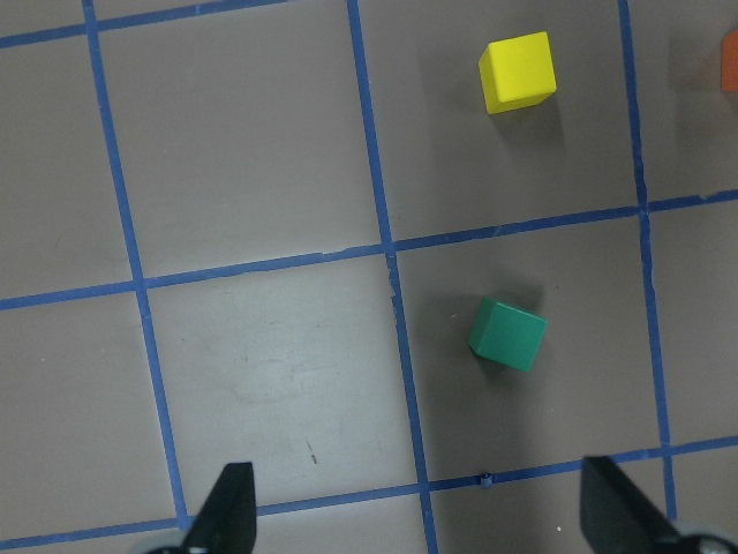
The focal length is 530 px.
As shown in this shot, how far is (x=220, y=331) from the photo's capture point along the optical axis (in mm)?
515

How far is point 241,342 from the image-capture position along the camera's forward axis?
51.6 cm

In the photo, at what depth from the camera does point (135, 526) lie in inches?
21.02

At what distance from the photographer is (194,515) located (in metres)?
0.53

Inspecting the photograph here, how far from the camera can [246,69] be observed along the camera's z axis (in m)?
0.49

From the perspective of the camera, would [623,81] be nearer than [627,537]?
No

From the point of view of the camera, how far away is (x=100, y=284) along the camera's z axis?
51.1cm

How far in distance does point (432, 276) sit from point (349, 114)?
170 millimetres

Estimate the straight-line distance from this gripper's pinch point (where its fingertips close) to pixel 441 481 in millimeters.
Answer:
400

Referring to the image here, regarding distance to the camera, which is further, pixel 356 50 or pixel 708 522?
pixel 708 522

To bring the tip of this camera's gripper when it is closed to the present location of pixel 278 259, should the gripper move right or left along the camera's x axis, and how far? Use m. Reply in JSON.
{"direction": "left", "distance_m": 0.103}

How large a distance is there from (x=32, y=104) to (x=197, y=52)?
0.533ft

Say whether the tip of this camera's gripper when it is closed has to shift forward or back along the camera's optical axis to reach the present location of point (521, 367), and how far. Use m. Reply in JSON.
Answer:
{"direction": "forward", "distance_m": 0.314}

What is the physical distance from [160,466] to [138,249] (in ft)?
0.71

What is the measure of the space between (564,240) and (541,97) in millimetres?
135

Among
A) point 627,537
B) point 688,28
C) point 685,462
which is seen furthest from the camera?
point 685,462

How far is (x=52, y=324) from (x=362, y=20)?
412 mm

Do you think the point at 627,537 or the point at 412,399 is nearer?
the point at 627,537

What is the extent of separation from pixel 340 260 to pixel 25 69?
34.1cm

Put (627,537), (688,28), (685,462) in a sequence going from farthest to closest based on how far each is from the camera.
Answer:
(685,462), (688,28), (627,537)

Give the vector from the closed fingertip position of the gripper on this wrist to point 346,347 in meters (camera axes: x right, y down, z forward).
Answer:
(-0.039, 0.011, 0.356)

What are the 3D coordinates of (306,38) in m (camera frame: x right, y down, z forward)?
(-0.062, -0.218, 0.490)

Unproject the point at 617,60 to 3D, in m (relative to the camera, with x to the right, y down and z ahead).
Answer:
(0.225, -0.199, 0.492)

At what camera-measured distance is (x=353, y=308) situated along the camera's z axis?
0.51 meters

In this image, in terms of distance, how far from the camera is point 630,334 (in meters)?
0.52

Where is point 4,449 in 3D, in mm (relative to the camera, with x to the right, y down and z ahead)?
(-367, 172, 526)

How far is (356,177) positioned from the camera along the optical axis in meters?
0.50
